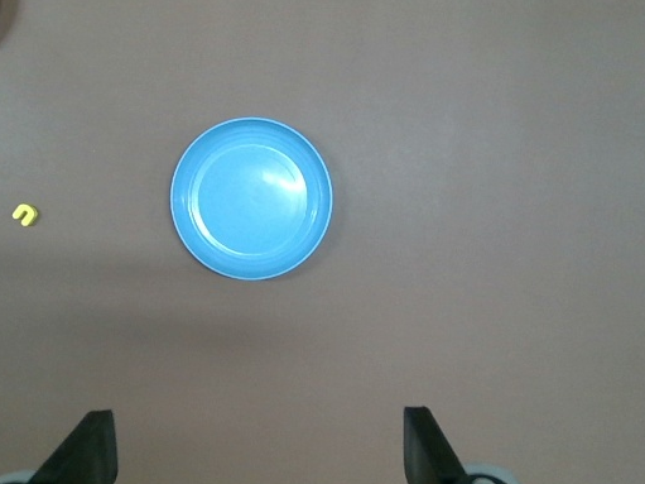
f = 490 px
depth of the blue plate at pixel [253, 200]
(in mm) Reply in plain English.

The camera sees the blue plate at pixel [253, 200] at a depth of 609 mm.

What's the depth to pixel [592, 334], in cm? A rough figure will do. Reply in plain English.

The range from the camera to pixel [592, 334] is 65 cm.

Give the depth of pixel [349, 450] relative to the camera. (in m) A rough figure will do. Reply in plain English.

Measured from the camera, pixel [349, 450] is 0.64 m away.

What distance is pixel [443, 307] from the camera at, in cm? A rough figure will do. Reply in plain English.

The z-distance from the camera to pixel [443, 307] is 64 cm.

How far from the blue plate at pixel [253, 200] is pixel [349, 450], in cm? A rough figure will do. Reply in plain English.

The Euclidean distance from pixel [349, 450] to the blue plate at pixel [253, 200] measures 35 cm.

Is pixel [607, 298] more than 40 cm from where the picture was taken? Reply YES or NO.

YES.

